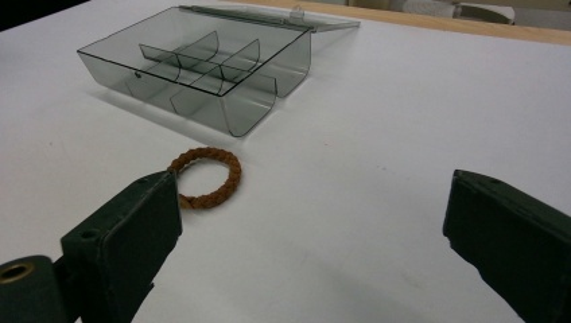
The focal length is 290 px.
Is it the point at 342,139 or the point at 120,257 that's farther from the camera?

Farther: the point at 342,139

Guess how far the point at 547,150 is from the lens.

Roughly 7.6 inches.

How far off is the point at 303,197 from whoever took this picture?

Close to 7.3 inches.

From where the camera stands, is the point at 136,159 or the point at 395,267 closer?

Should be the point at 395,267.

the depth at the point at 183,166?

It's 8.3 inches away.

